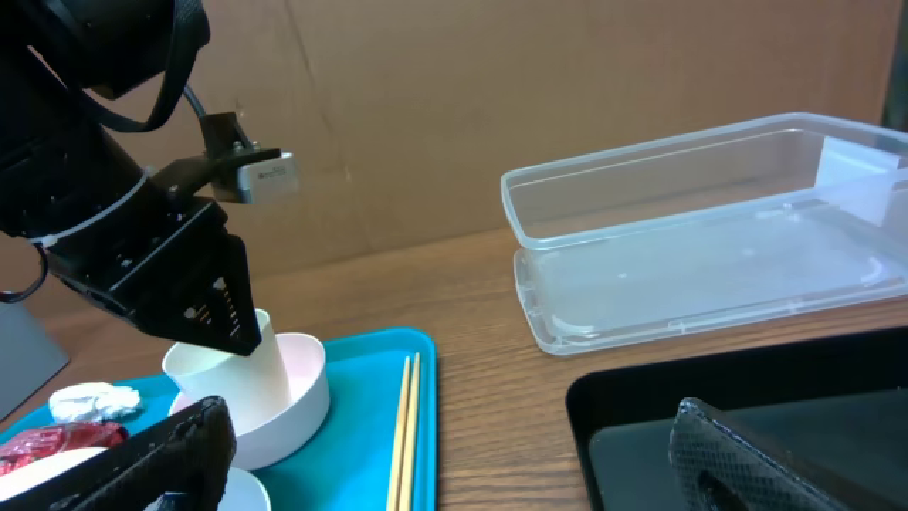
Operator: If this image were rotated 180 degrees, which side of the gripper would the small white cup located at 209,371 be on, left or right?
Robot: right
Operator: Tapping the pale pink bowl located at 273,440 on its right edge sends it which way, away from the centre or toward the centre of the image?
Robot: away from the centre
